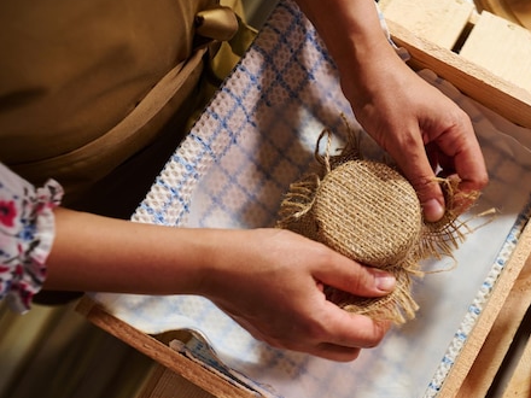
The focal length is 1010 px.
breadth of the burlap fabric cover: 15.2 cm
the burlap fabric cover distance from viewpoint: 80.7 cm
